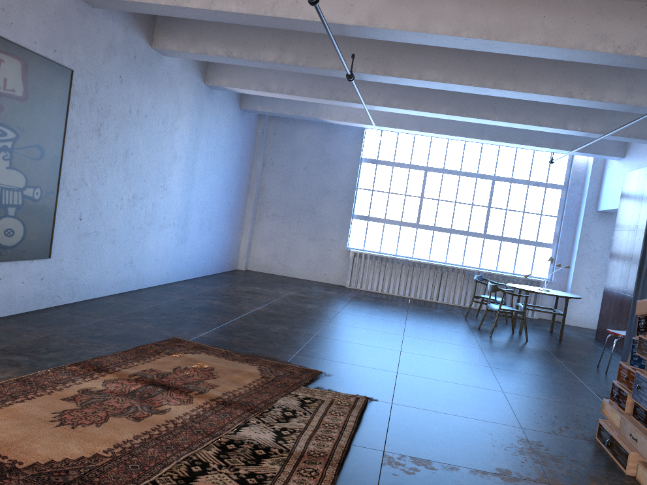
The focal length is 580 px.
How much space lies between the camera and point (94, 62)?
6935mm

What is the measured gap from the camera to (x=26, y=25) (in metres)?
5.77

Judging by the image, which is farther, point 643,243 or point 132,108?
point 132,108

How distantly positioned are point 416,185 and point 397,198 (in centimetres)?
52

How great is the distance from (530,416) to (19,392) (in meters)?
4.13

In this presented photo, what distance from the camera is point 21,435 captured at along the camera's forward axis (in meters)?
3.31

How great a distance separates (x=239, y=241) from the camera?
13.4m

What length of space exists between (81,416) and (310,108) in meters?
9.08

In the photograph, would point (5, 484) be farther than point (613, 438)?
No

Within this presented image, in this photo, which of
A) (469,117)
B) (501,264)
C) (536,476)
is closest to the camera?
(536,476)

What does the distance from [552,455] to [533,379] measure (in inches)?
98.5

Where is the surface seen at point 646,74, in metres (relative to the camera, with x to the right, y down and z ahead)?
(4.02, -2.09, 7.12)

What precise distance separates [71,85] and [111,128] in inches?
39.1

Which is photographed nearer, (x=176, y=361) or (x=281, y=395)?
(x=281, y=395)

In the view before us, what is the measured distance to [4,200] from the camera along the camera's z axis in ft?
19.0

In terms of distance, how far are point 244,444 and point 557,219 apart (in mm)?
10860

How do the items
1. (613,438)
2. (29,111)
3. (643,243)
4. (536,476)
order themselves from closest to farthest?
(536,476) → (613,438) → (29,111) → (643,243)

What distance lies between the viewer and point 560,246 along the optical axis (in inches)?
495

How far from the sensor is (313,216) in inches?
532

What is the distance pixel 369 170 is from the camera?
43.9 ft

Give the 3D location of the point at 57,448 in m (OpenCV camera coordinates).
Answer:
(-1.46, 1.13, 3.20)

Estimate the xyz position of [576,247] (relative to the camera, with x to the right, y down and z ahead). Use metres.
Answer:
(5.44, 0.11, 12.23)

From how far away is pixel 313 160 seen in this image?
44.2ft
